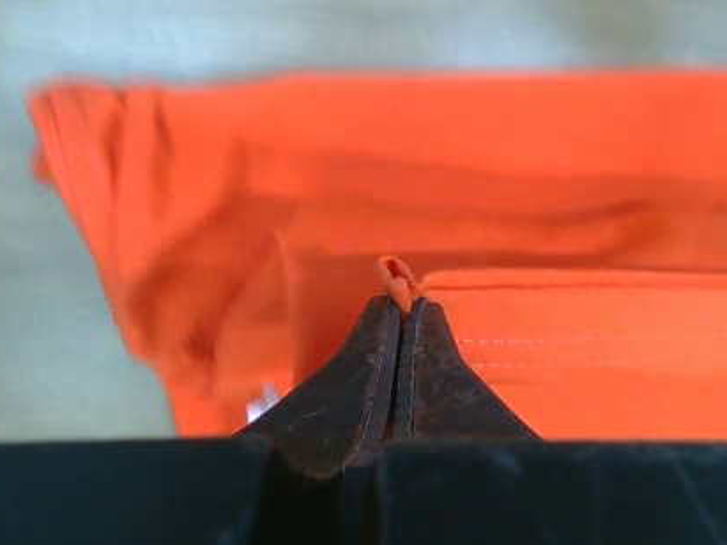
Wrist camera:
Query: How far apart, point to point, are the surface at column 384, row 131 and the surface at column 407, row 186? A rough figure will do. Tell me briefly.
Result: 2 centimeters or so.
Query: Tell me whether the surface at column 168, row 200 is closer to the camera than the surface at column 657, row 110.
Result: yes
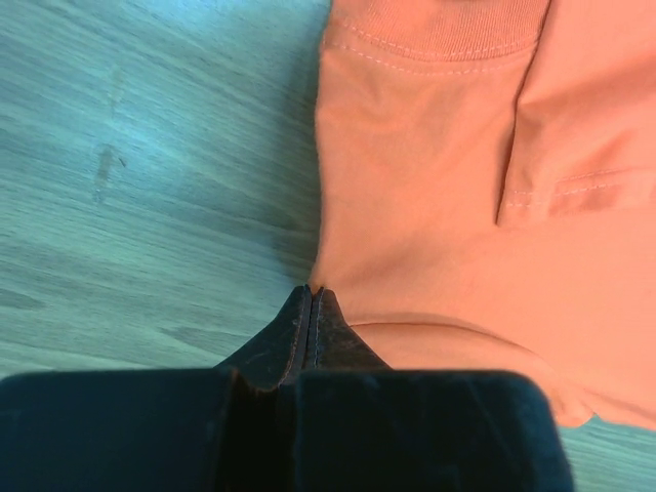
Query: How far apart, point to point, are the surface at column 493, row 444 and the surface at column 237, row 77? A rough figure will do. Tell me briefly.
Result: 14 centimeters or so.
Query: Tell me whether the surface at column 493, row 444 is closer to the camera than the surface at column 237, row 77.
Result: yes
